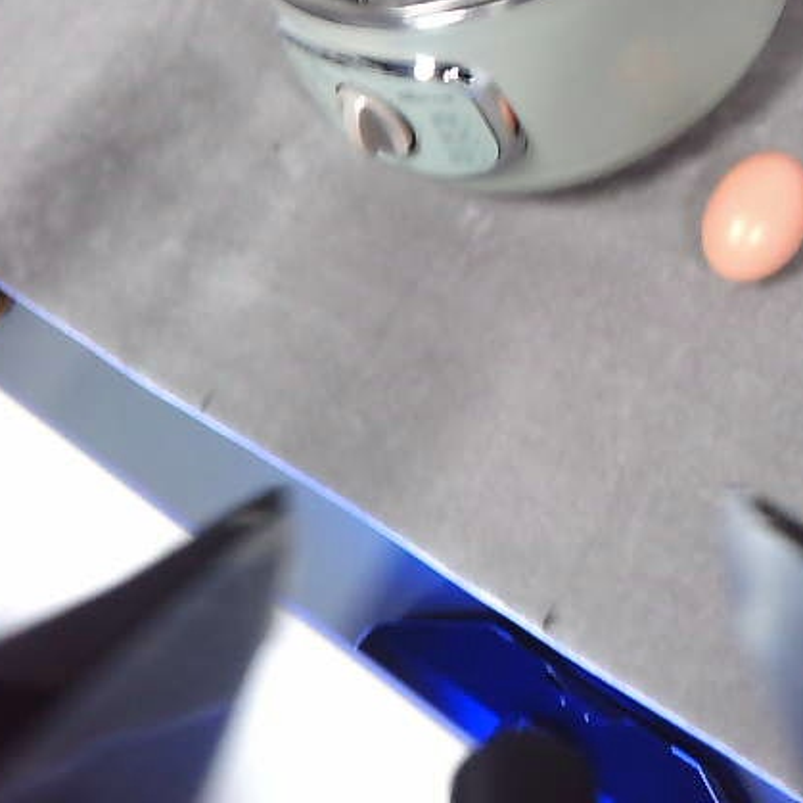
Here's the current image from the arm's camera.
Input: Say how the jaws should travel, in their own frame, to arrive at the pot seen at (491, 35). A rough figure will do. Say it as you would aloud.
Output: left: six millimetres, then up: sixty-two millimetres, then forward: two hundred twenty-seven millimetres
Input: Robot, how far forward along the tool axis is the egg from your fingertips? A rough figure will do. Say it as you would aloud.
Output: two hundred forty millimetres
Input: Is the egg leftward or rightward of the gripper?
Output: right
